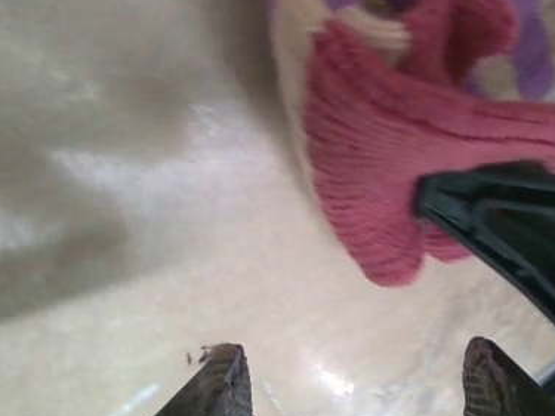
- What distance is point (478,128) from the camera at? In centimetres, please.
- That's 7.8 cm.
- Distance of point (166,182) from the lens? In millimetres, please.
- It's 102 mm away.
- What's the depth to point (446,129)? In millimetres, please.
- Around 80 mm.
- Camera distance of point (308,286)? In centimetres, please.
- It's about 14.2 cm away.
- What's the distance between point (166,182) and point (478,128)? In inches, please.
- Looks like 2.1 in.
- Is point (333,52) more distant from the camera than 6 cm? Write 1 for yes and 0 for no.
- 1
